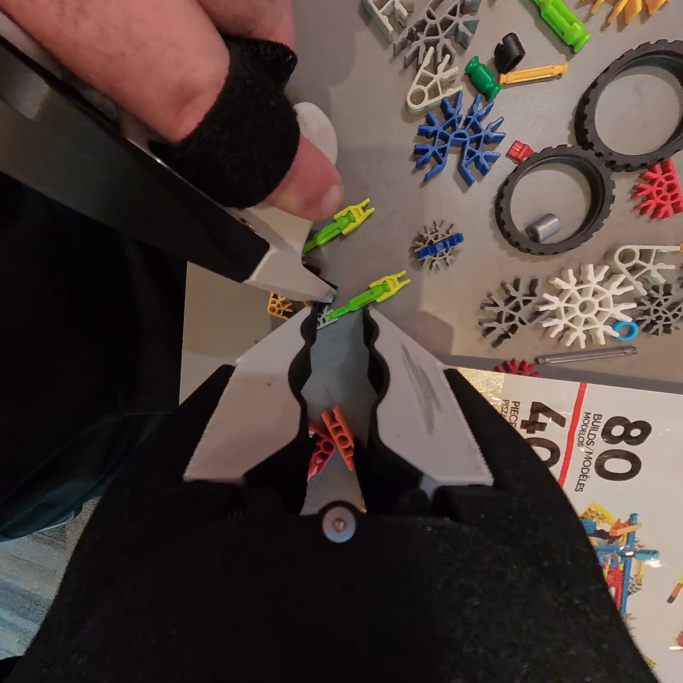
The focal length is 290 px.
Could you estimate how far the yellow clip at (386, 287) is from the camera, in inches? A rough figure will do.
~6 in
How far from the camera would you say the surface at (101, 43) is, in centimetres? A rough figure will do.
~5 cm
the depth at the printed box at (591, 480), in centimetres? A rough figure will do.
~14 cm
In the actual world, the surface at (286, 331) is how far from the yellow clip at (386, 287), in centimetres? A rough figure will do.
~6 cm
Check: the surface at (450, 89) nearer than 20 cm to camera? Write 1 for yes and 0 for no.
1
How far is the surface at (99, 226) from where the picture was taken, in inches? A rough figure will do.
~7 in
